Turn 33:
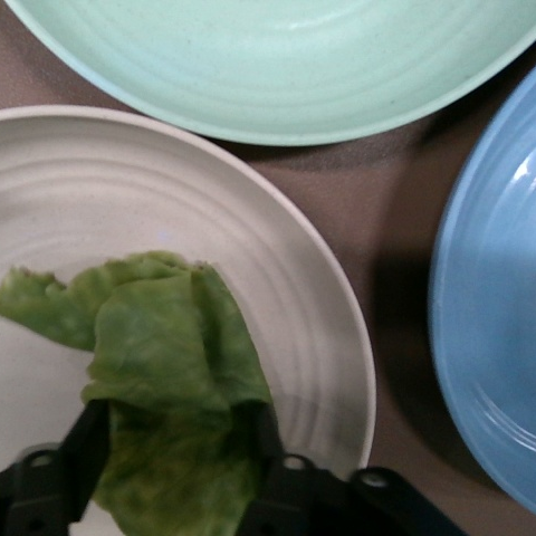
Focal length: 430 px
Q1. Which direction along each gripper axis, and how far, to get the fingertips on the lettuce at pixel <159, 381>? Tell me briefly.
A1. Roughly 4 mm to the left, 31 mm up and 27 mm back.

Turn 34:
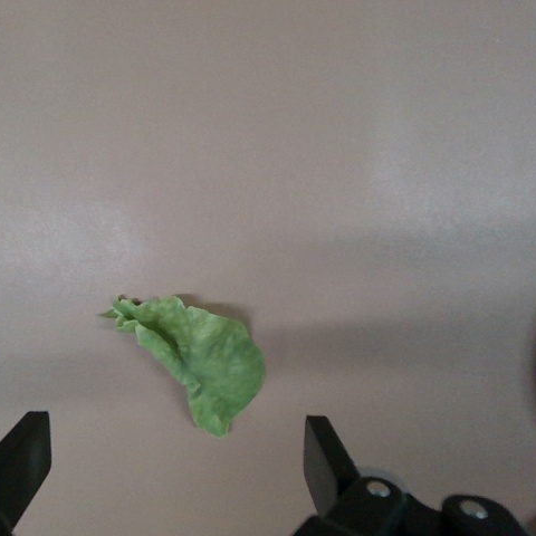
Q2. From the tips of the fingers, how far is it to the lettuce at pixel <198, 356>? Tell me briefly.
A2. Distance is 153 mm.

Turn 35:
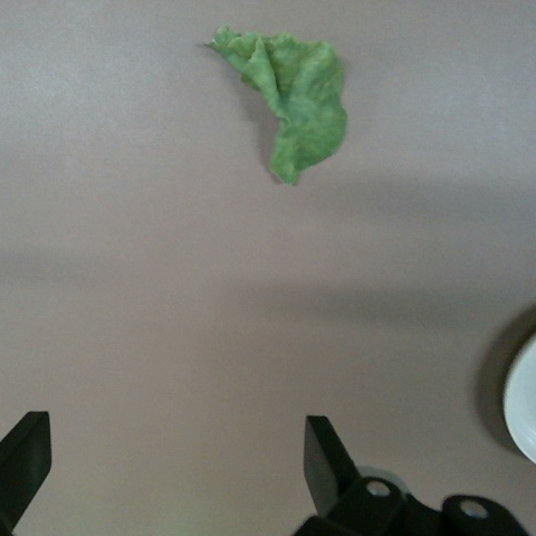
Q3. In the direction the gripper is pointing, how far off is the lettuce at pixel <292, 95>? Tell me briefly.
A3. Approx. 177 mm.

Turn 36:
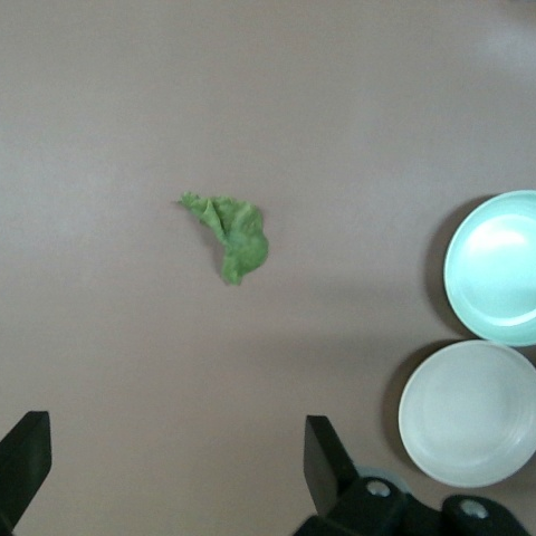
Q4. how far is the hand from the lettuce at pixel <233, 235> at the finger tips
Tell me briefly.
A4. Looks like 385 mm.

